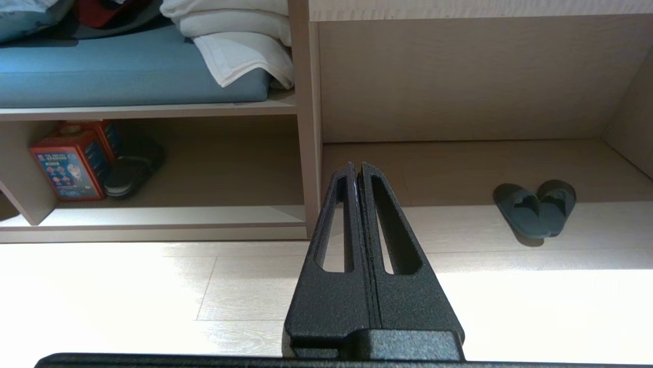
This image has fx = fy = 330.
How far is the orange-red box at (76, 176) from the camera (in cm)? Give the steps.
Actual span ≈ 20.0 cm
Endpoints: (60, 135), (86, 200)
Apparent span = √((86 − 60)² + (200 − 135)²) = 70 px
Depth = focal length × actual span / apparent span = 330 × 20.0 / 70 = 94.3 cm
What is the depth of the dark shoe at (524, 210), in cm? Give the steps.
Actual span ≈ 11.3 cm
Endpoints: (507, 221), (539, 201)
Apparent span = √((539 − 507)² + (221 − 201)²) = 38 px
Depth = focal length × actual span / apparent span = 330 × 11.3 / 38 = 98.1 cm
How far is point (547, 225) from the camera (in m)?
0.965
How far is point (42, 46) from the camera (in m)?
0.759
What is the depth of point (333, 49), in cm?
113.9
